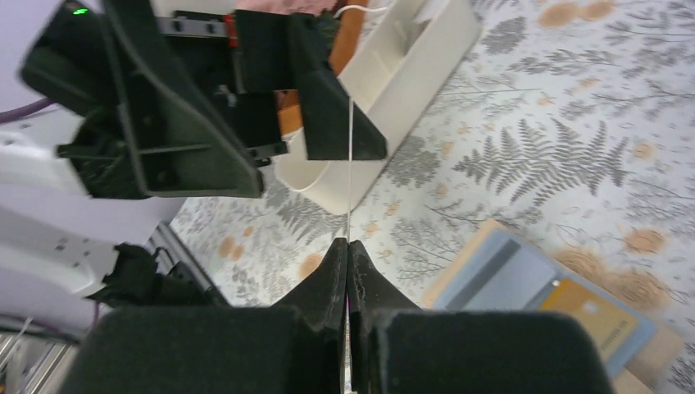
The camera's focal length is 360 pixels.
Which direction and how far sideways to align the fingertips with the white tray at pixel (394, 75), in centimetres? Answer in a sentence. To line the gripper up with the white tray, it needs to move 5.1 centimetres right.
I need the approach-axis distance from the fingertips to the gold credit card. I need it in centimetres. Answer in a sentence. Along the tool axis, the gold credit card sits beyond the tool tip by 0.9 centimetres.
Robot self-check: advance 18 centimetres in gripper direction; still short of the white tray? Yes.
